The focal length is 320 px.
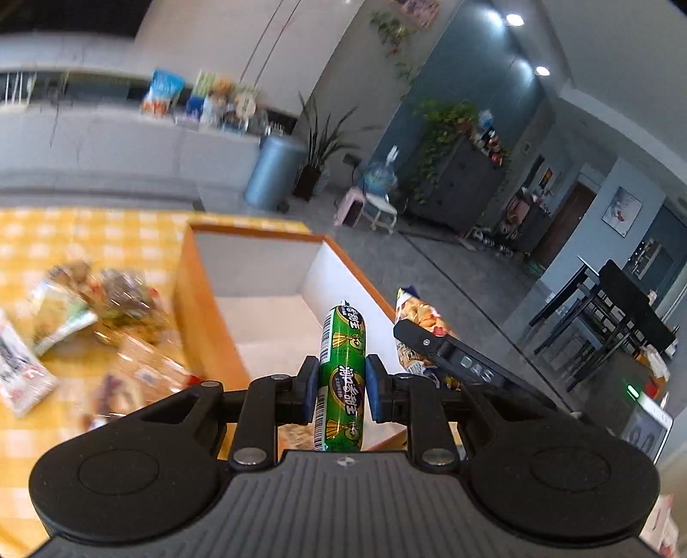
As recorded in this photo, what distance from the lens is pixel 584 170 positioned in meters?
3.716

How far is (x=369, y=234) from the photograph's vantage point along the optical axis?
2.056 meters

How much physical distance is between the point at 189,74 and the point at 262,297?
5.157 ft

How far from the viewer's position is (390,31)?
65.16 inches

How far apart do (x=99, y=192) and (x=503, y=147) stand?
3.481m

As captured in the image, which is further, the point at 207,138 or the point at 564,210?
the point at 564,210

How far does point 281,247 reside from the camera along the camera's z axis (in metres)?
0.417

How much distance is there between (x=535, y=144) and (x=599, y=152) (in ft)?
3.478

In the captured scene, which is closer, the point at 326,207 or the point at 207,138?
the point at 207,138

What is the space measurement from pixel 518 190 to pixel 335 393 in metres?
4.772

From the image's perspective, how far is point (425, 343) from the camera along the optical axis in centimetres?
21.9

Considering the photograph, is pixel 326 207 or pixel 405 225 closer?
pixel 326 207

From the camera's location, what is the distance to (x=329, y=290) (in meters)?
0.452

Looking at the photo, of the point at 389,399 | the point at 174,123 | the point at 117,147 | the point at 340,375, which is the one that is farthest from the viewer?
the point at 174,123

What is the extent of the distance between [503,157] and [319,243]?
3.233 m

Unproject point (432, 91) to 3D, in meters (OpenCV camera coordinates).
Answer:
(0.694, -1.547, 2.153)

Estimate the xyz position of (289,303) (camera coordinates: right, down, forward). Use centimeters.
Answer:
(-8.2, 2.6, 47.1)

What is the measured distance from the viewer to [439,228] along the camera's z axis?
3.189 meters

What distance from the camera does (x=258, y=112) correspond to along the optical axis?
1628 mm

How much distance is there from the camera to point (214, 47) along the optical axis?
1242 mm

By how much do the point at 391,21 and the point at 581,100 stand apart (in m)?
2.544

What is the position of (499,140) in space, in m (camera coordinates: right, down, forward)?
(1.693, -1.599, 2.965)

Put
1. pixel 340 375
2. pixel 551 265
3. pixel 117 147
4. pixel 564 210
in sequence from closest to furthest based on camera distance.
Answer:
1. pixel 340 375
2. pixel 117 147
3. pixel 551 265
4. pixel 564 210
